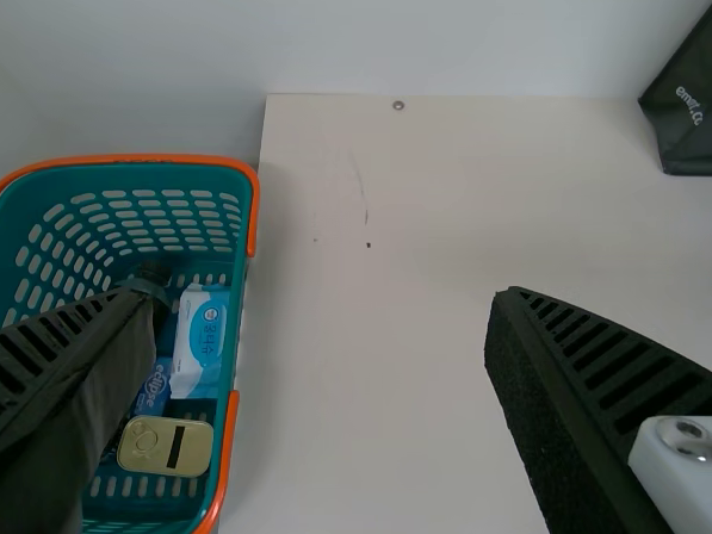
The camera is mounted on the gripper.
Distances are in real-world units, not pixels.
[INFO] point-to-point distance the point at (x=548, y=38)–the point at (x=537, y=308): 53.3 cm
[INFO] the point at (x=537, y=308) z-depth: 10.4 cm
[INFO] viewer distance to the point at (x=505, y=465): 40.9 cm
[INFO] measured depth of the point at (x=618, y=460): 6.8 cm
